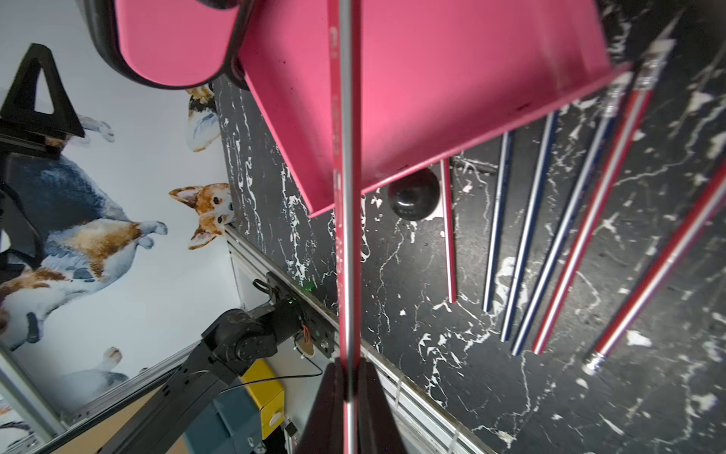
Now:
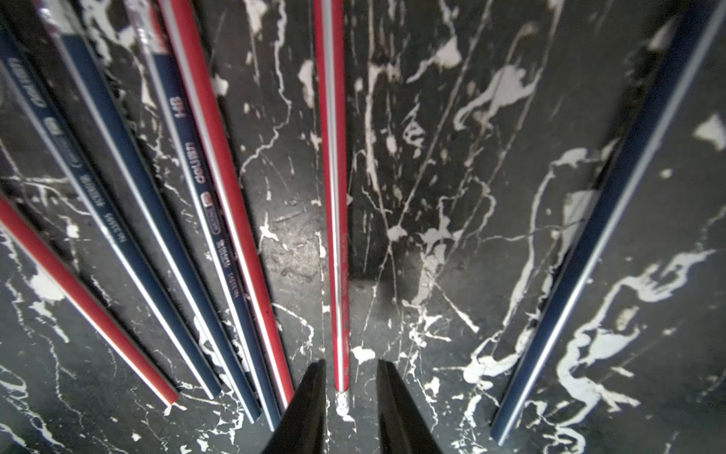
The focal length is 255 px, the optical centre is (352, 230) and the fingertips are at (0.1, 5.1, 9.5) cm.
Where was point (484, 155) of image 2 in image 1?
out of view
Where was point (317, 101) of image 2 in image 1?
[719, 156]
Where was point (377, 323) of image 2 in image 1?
[671, 321]
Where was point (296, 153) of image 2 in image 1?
[674, 183]
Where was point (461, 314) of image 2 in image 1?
out of view
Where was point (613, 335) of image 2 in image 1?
out of view
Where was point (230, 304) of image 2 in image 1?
[549, 259]
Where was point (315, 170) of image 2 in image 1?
[685, 196]
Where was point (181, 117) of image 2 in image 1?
[600, 149]
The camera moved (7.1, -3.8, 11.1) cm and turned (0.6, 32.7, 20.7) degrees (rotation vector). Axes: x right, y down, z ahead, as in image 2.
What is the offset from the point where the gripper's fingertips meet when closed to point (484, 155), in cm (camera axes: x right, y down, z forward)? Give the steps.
In image 1: out of view, so can't triangulate
Depth ~ 7.9 cm
Right of the camera = (x - centre x) * depth / focal length = (484 - 352) * 7.9 / 255 = 4.1 cm
Down from the camera = (y - centre y) * depth / focal length = (155 - 230) * 7.9 / 255 = -2.3 cm
From the fingertips = (right, down, depth) - fingertips = (4.1, -2.3, 7.9) - (0.1, 5.1, 9.5) = (4.0, -7.4, -1.6) cm
Would the fingertips close on that exact spot? no
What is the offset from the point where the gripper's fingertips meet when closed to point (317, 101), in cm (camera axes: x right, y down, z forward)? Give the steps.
In image 1: (719, 156)
Lens distortion: small
With the camera's turn undone = (719, 156) rotated by (-0.6, -32.7, -20.7) degrees = (433, 127)
Parallax in x = 433 - 317 = 116 px
Pixels from centre = 433 - 352 = 81 px
Depth = (focal length * move right - pixels from centre * move ahead) / parallax = (255 * 7.1 - 81 * 11.1) / 116 = (1810.5 - 899.1) / 116 = 911.4 / 116 = 7.9 cm
Right of the camera ~ -1.1 cm
Down from the camera ~ -3.7 cm
From the fingertips = (right, down, depth) - fingertips = (-1.1, -3.7, 7.9) - (0.1, 5.1, 9.5) = (-1.2, -8.8, -1.6) cm
Would the fingertips close on that exact spot? no
